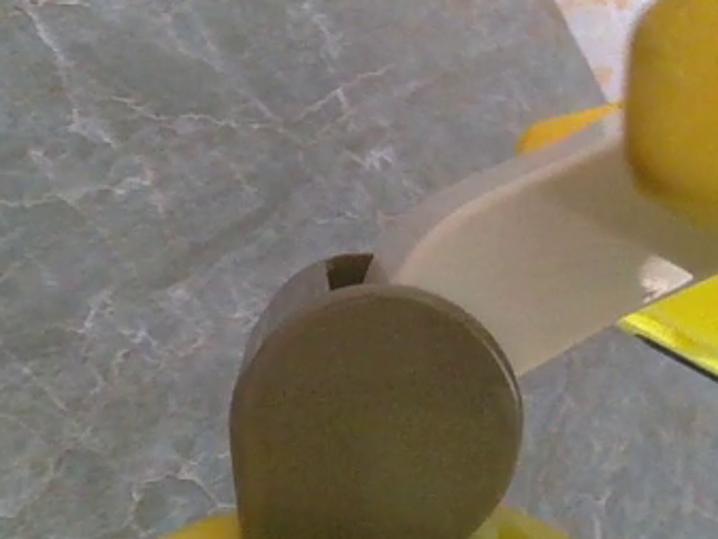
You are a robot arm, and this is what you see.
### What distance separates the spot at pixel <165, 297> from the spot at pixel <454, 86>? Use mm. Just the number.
256

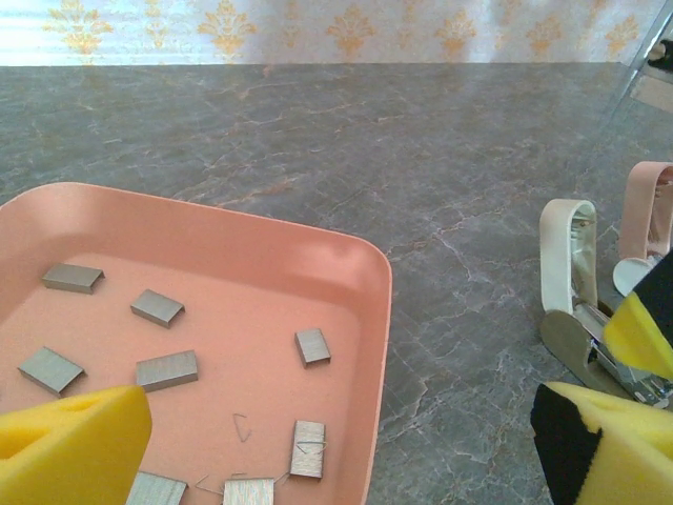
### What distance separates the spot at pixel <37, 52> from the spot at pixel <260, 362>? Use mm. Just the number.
417

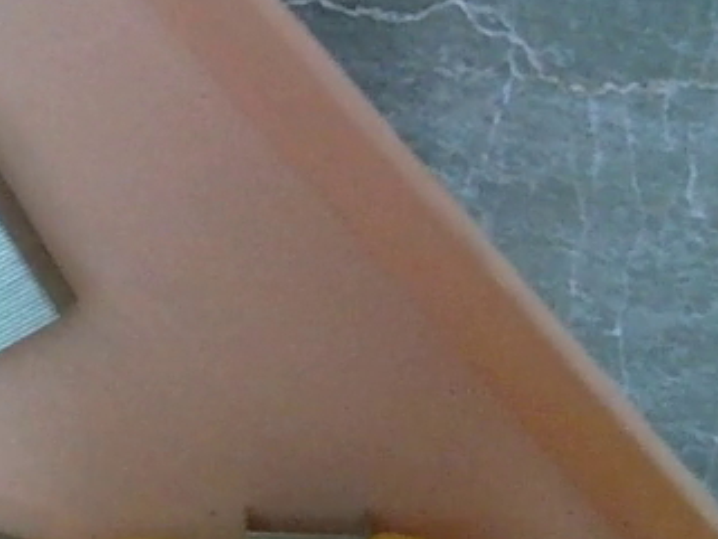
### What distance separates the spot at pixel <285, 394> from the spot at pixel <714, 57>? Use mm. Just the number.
53

